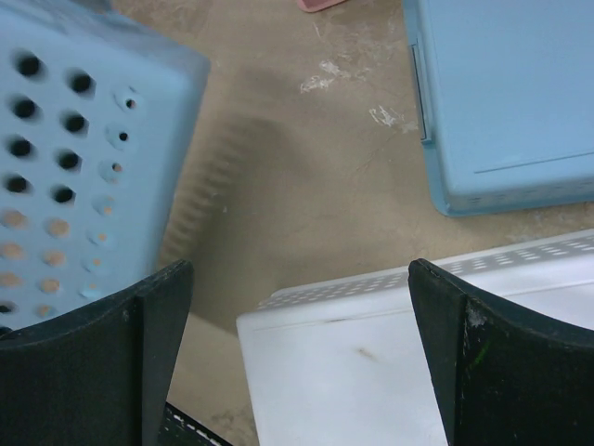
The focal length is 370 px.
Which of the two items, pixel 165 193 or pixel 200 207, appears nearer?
pixel 165 193

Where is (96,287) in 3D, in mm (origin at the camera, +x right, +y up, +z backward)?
(-108, -31, -189)

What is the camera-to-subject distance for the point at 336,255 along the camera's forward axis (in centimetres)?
33.5

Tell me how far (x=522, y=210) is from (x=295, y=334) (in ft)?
0.64

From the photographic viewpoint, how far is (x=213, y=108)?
15.38 inches

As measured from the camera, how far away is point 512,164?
8.13 inches

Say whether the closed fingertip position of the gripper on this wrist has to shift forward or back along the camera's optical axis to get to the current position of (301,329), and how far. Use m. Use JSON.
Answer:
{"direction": "forward", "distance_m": 0.106}

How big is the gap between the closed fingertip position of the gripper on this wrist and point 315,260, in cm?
19.5

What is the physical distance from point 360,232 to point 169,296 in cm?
22.6

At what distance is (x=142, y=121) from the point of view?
0.499ft

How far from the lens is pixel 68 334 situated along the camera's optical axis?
75 mm

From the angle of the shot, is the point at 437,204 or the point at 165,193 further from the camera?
the point at 437,204

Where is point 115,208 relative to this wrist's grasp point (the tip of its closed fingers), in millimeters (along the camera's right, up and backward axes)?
(-87, 25, -21)

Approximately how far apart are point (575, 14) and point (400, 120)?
13.6 cm

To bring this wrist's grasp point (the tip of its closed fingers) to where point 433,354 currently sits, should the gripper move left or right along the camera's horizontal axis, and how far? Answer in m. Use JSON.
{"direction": "right", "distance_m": 0.045}

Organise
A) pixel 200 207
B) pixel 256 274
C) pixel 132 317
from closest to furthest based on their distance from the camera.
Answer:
pixel 132 317 → pixel 256 274 → pixel 200 207

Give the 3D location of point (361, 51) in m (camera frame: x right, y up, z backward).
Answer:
(0.053, 0.159, -0.328)

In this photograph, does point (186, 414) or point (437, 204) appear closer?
point (437, 204)

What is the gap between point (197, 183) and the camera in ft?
1.31

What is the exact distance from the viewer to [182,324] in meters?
0.14

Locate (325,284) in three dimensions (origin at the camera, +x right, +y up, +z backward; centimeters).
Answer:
(2.0, -5.2, -33.6)

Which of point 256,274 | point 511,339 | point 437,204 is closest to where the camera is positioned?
point 511,339

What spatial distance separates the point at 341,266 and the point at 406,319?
111 millimetres

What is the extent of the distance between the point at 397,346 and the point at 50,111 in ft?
0.72

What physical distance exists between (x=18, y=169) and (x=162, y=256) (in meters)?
0.27

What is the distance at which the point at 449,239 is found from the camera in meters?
0.30

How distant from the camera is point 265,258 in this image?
1.193ft
